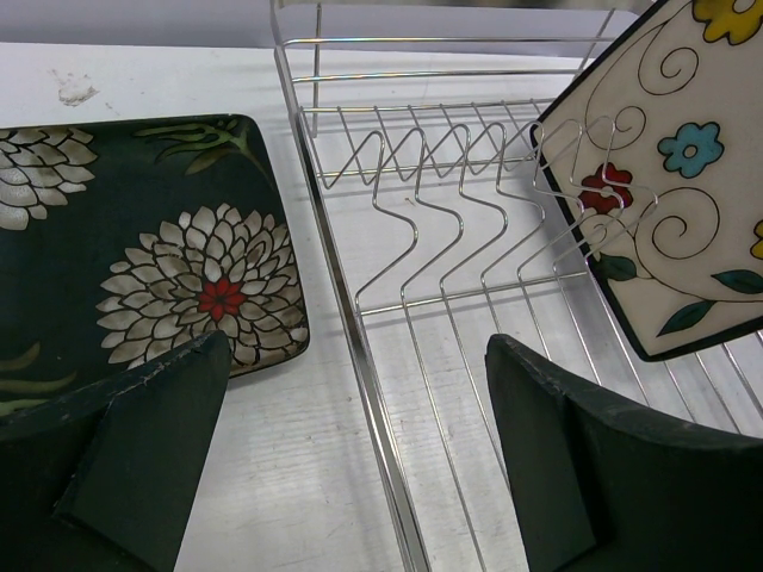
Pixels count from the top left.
Input: Would the horizontal pixel coordinate of the centre be larger than that of the black floral square plate at x=144, y=231?
Output: yes
Input: Splitting the photo down the middle, which half would be safe to throw away if the cream floral square plate at x=663, y=205 is needed, right or left?
Output: left
